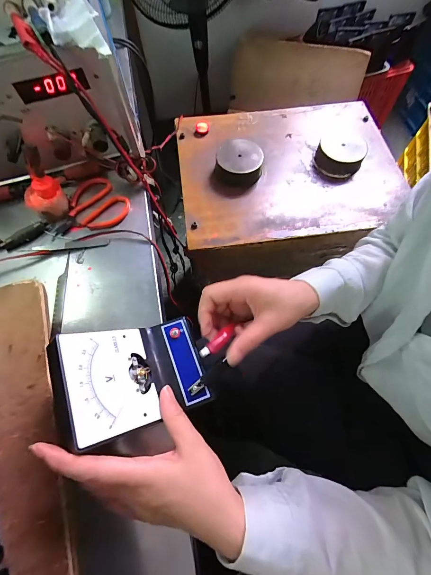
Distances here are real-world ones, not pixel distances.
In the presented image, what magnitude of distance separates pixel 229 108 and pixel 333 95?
44.3 centimetres

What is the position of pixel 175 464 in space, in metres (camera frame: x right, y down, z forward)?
(-0.032, 0.145, 0.229)

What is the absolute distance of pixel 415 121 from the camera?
150.6 cm

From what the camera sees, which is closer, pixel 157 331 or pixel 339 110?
pixel 157 331

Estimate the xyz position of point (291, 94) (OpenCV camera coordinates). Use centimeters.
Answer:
(30.8, -78.4, 114.5)

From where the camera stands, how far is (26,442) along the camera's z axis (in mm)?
284

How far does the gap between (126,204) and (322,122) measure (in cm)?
51.0

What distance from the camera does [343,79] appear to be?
3.655 ft

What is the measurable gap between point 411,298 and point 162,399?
302 millimetres

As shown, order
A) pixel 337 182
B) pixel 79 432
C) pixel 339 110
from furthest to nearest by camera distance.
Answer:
1. pixel 339 110
2. pixel 337 182
3. pixel 79 432

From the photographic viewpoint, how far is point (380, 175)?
0.580m

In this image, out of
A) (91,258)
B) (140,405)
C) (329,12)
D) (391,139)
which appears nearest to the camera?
(140,405)

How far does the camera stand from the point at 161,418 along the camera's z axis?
0.853 ft

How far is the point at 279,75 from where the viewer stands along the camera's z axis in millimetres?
1058

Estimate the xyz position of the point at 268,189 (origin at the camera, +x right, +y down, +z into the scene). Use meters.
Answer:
(0.106, -0.198, 0.566)

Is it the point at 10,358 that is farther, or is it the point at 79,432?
the point at 10,358

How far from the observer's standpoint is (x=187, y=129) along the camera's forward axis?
645 millimetres

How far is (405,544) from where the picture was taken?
0.742 feet

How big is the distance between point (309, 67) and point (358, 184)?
77.8 centimetres

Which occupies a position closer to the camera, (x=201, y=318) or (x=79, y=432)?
(x=79, y=432)

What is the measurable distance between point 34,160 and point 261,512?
443 millimetres

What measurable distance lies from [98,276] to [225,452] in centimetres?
33.5

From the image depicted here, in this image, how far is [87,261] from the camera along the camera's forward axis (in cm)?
37.1
